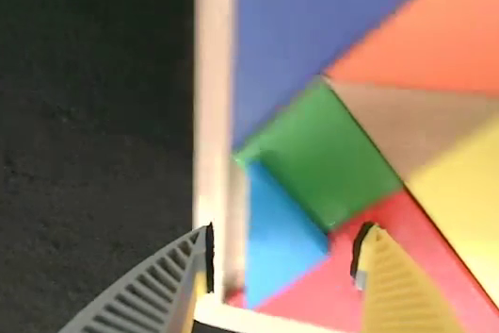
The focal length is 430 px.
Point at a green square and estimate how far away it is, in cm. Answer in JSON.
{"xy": [325, 156], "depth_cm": 13.3}
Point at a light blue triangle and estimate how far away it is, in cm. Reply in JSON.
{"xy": [278, 238], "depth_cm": 14.1}
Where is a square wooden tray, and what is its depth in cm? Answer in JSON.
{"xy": [212, 95], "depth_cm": 13.9}
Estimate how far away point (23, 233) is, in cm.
17.3
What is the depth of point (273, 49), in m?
0.131
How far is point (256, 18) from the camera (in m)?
0.130
